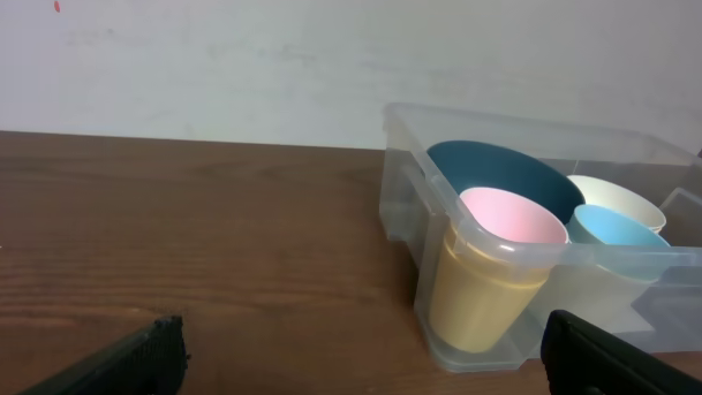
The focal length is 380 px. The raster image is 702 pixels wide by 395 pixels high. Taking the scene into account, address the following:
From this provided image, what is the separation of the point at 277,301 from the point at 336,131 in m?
0.360

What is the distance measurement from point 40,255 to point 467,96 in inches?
23.83

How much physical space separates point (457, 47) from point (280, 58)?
0.900 ft

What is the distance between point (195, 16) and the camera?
498 mm

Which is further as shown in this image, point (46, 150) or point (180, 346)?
point (46, 150)

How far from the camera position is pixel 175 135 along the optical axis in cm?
57.6

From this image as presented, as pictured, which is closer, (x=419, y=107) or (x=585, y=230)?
(x=585, y=230)

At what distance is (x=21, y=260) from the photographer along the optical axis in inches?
12.73

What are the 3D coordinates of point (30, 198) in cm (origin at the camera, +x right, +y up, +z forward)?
(-34.1, -0.1, 39.9)

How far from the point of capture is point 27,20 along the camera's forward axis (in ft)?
1.535

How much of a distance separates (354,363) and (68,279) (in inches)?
9.76

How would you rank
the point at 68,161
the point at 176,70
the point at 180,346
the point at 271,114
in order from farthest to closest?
1. the point at 271,114
2. the point at 176,70
3. the point at 68,161
4. the point at 180,346

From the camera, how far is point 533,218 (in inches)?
11.00

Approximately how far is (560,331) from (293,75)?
54.4cm

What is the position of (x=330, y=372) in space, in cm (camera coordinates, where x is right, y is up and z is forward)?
(-1.5, -13.0, 27.7)

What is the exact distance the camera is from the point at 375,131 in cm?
63.9

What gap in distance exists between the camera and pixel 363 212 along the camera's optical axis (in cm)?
47.8

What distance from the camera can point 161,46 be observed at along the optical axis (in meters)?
0.509

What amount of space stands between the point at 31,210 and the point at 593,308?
522 millimetres

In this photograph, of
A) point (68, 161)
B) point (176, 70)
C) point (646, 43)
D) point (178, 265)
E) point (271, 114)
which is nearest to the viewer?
point (178, 265)

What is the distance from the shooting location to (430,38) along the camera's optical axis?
0.571 m

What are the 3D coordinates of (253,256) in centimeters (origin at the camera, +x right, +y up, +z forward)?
(-9.8, -5.9, 37.5)

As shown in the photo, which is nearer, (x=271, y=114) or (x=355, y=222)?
(x=355, y=222)
